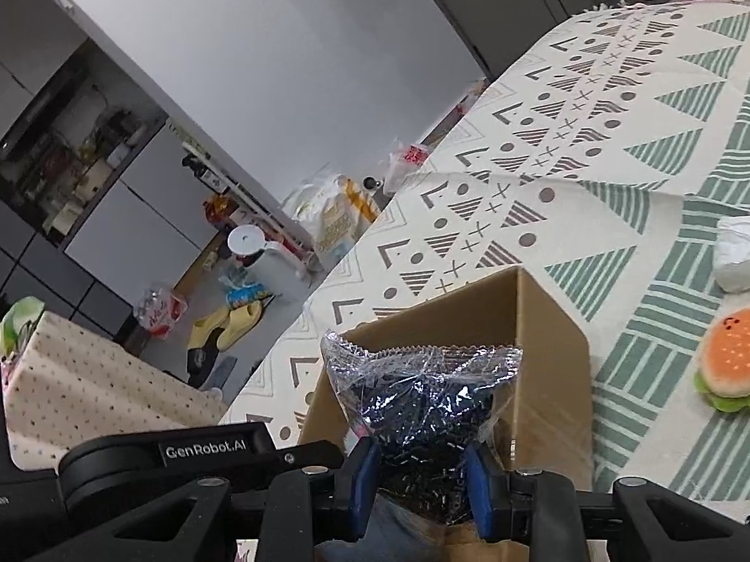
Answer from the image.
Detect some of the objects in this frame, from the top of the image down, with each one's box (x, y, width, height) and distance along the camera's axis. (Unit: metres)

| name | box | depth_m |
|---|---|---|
| white plastic bag | [382, 140, 49, 57] | 1.436 |
| white plastic bag | [283, 172, 96, 99] | 1.297 |
| yellow shoe | [217, 301, 46, 50] | 1.659 |
| yellow shoe | [187, 306, 43, 43] | 1.872 |

